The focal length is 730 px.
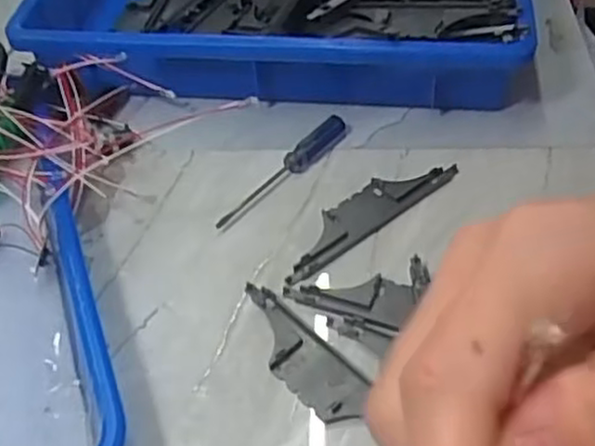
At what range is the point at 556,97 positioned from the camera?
52.2 centimetres

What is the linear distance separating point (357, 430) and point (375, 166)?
18.5 centimetres

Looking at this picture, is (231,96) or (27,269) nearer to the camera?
(27,269)

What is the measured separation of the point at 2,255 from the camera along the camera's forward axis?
0.426 m

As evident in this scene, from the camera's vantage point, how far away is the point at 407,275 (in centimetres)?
42.3

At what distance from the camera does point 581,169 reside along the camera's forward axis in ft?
1.563

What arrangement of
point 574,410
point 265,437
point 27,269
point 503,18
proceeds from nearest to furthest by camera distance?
point 574,410 < point 265,437 < point 27,269 < point 503,18

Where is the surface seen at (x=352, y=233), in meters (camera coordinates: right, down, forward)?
(0.033, 0.005, 0.445)

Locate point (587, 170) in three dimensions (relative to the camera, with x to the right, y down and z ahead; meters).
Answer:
(0.188, -0.035, 0.476)

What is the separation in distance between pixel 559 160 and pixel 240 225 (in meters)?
0.214

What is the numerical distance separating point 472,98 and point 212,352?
0.252 meters

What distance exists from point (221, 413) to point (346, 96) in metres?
0.242

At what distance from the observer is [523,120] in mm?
512

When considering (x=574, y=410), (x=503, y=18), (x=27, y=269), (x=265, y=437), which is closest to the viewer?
(x=574, y=410)

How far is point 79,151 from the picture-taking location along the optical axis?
46.4 cm

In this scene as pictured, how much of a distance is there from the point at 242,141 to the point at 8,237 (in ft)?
0.553

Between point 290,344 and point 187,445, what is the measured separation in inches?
2.89

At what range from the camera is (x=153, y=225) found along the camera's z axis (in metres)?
0.458

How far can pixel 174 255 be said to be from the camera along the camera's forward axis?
44.7 centimetres

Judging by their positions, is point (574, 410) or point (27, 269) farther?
point (27, 269)

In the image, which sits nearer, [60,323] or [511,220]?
[511,220]

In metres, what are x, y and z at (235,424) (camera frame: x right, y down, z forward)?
(-0.031, 0.101, 0.374)

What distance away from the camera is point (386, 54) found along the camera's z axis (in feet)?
1.547
